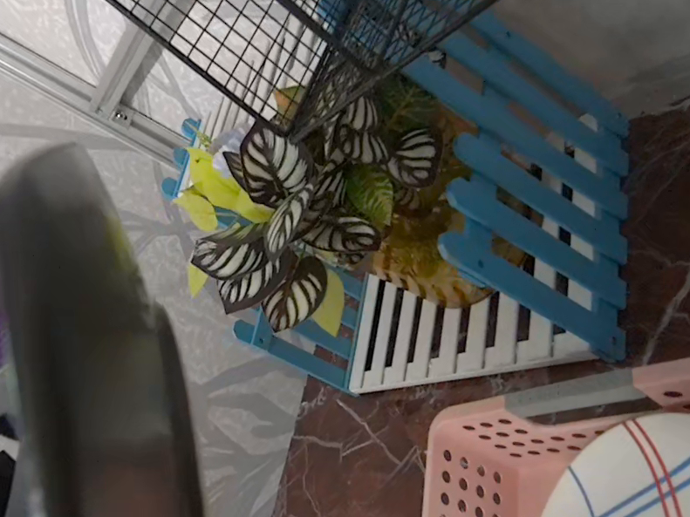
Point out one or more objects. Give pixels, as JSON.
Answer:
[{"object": "plate", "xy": [105, 430]}]

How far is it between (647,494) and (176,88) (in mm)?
577

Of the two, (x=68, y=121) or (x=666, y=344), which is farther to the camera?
(x=68, y=121)

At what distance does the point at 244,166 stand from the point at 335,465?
1.295ft

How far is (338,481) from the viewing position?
0.664 metres

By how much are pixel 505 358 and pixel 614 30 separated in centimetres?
25.8

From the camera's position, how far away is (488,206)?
1.471ft

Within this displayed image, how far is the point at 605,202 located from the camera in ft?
1.752

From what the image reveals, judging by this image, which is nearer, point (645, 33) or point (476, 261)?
point (476, 261)

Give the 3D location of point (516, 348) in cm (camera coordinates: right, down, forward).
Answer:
(12.9, 6.9, 54.0)

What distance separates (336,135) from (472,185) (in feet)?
0.367

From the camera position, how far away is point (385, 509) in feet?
1.953

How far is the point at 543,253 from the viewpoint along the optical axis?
0.471 metres

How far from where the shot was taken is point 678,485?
1.205 feet

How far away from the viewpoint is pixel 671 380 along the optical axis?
1.212 feet

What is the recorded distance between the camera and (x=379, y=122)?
404 mm

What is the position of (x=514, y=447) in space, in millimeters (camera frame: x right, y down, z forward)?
(113, 129, 477)

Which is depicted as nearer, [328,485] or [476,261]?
[476,261]
